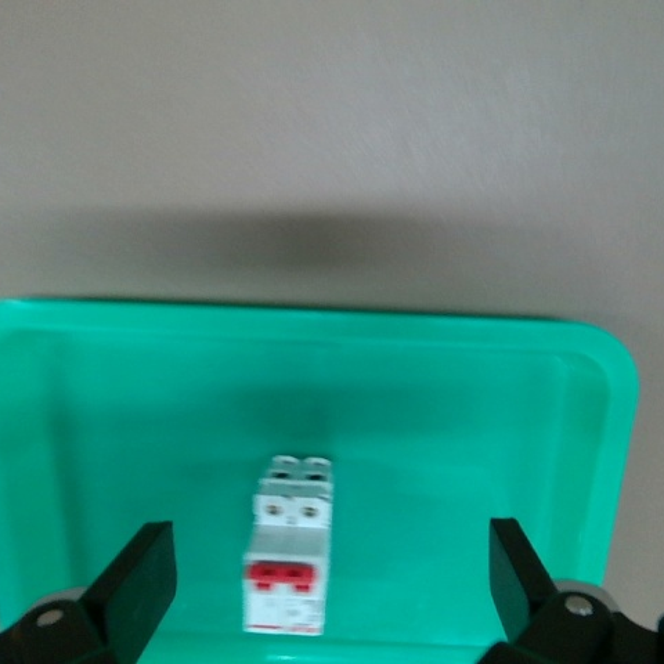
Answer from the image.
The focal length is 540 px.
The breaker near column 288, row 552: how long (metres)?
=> 0.084 metres.
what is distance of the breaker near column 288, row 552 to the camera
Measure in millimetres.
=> 245 millimetres.
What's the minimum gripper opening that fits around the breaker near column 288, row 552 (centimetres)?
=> 3.7 centimetres.
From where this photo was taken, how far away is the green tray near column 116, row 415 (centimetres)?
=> 29.4 centimetres.
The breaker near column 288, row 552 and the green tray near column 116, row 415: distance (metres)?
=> 0.126 metres.
